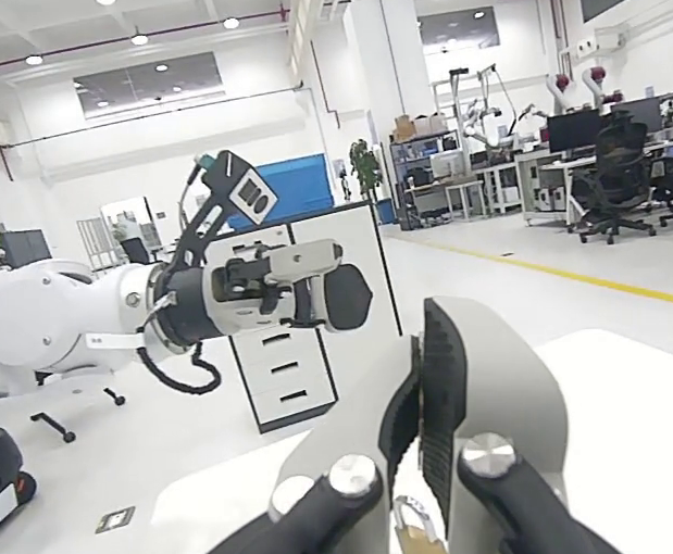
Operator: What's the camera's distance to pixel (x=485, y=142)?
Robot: approximately 644.4cm
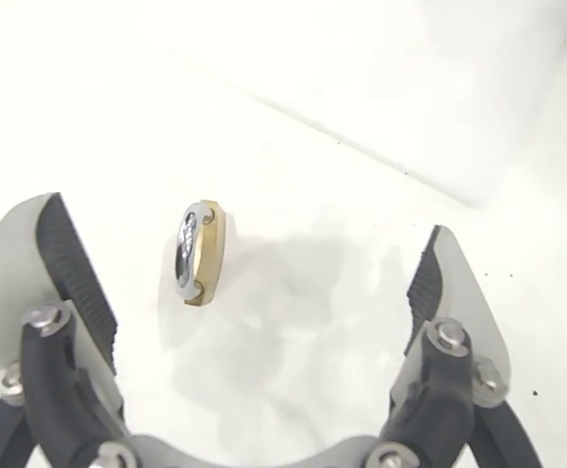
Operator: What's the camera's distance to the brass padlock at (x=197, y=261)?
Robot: approximately 14.6cm
